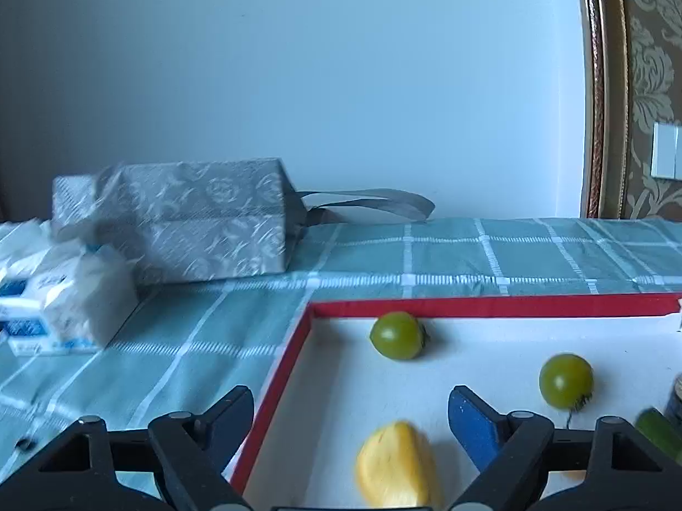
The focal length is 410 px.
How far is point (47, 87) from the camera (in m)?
0.613
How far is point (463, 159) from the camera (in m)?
0.643
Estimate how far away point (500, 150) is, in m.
0.627
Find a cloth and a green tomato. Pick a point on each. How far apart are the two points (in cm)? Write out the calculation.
Cloth: pixel (198, 341), depth ≈ 32.7 cm
Green tomato: pixel (398, 336), depth ≈ 27.3 cm
Gap in the image plane ≈ 15.9 cm
Depth gap = 32.7 - 27.3 = 5.4 cm
Total distance = √(gap in the image plane² + depth gap²) = √(15.9² + 5.4²) = 16.8 cm
